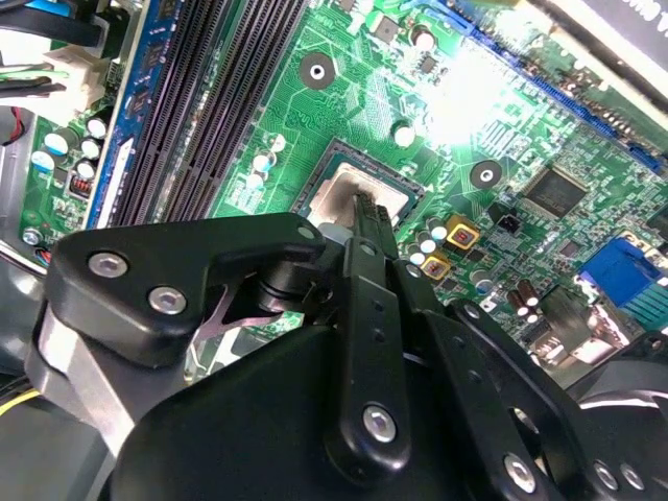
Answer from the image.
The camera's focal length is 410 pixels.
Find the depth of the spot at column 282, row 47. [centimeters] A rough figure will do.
13 cm
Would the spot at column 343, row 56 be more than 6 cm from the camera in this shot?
yes
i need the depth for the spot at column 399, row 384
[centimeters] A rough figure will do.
7 cm
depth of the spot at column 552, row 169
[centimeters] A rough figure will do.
16 cm
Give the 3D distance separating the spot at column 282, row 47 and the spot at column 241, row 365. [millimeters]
106 mm
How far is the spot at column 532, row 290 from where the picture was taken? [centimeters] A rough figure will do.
18 cm
